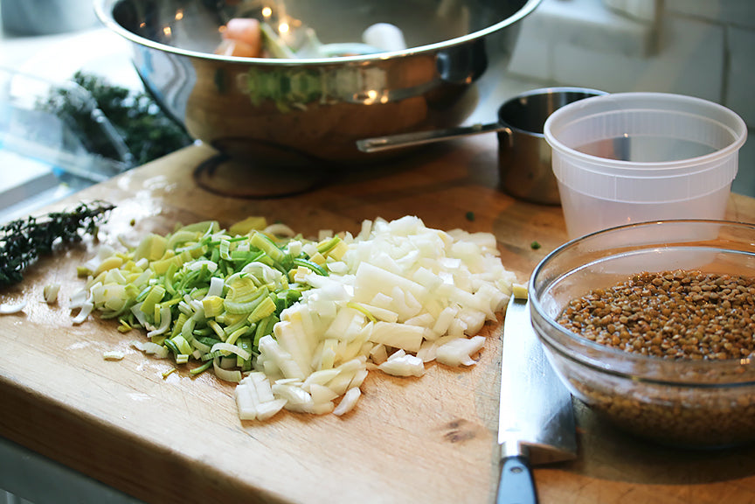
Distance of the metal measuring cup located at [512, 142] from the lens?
0.741 metres, roughly.

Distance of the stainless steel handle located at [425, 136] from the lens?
0.744 metres, roughly.

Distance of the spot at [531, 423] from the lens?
0.555 metres, roughly.

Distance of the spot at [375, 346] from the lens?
0.621 metres, roughly.

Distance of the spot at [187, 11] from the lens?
0.850 metres, roughly.

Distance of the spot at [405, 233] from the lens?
0.674 metres, roughly.

